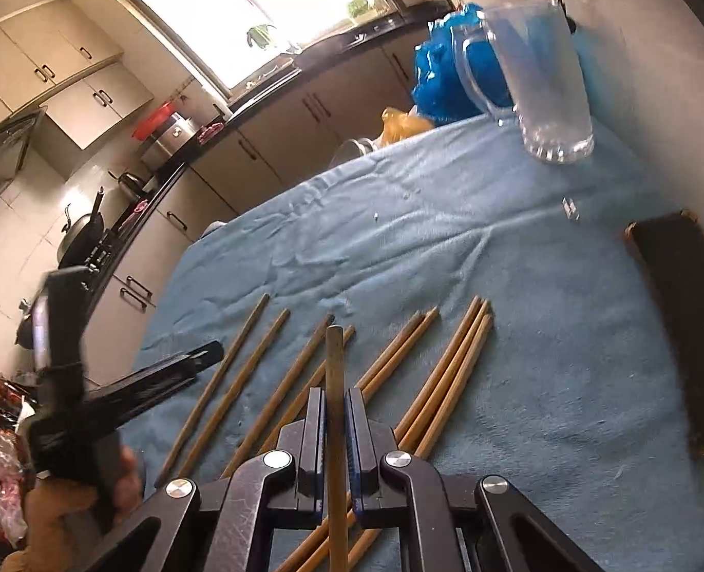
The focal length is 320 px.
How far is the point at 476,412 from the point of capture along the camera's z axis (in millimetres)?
158

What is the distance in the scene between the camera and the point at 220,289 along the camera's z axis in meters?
0.388

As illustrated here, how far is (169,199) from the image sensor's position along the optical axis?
1.247 meters

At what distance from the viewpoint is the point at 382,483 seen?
6.8 cm

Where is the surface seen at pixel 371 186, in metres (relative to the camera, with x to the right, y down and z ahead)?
(0.024, -0.116, 0.354)

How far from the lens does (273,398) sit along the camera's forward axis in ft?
0.748

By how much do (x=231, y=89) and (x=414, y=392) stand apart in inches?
84.26

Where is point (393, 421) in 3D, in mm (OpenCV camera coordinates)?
(26, 82, 178)

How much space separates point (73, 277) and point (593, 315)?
0.315m

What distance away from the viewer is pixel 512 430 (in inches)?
5.52

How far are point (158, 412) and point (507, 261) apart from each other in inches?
15.32

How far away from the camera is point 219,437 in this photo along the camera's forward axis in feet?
0.768

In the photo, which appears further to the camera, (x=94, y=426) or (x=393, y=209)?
(x=393, y=209)

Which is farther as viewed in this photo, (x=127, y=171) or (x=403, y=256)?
(x=127, y=171)

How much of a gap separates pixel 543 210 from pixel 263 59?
6.496 feet

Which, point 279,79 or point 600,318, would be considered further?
point 279,79

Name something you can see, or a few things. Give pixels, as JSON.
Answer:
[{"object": "clear glass mug", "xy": [541, 74]}, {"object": "dark flat case", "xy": [685, 320]}]

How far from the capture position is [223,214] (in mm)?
1562
